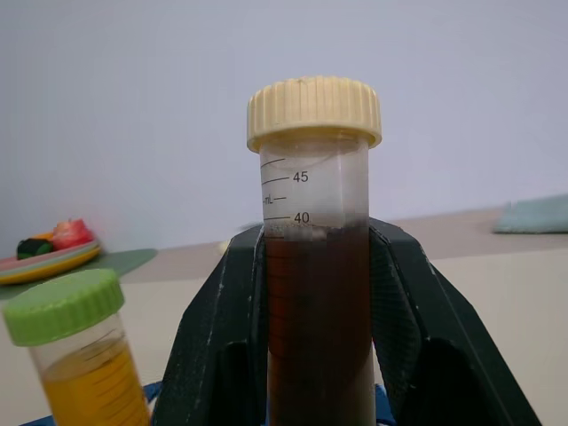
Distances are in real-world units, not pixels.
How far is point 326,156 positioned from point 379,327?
4.0 cm

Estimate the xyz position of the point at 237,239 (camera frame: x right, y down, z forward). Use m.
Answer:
(-0.010, 0.007, 0.085)

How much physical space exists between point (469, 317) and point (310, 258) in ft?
0.106

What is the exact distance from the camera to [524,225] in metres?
0.420

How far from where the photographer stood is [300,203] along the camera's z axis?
0.078 m

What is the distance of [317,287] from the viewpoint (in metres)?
0.078

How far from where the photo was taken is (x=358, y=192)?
8.1 cm

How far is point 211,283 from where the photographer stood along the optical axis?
6.9 centimetres

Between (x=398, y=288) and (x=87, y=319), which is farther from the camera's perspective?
(x=87, y=319)

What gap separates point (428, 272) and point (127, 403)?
11.2cm

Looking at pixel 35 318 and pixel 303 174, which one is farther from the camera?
pixel 35 318

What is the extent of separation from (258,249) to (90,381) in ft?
0.273

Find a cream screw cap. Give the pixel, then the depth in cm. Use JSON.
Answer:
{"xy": [314, 111], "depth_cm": 7.5}

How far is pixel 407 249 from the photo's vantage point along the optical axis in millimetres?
75

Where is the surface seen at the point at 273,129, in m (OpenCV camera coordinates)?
(-0.001, -0.018, 0.077)

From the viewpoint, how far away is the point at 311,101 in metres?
0.075

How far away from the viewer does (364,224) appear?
8.3 cm
